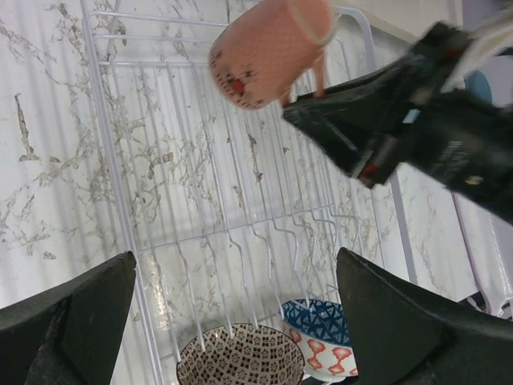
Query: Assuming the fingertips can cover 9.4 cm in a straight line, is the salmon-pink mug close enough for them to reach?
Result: nope
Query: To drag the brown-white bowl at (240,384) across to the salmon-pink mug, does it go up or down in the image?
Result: up
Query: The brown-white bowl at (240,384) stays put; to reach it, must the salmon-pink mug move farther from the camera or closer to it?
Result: farther
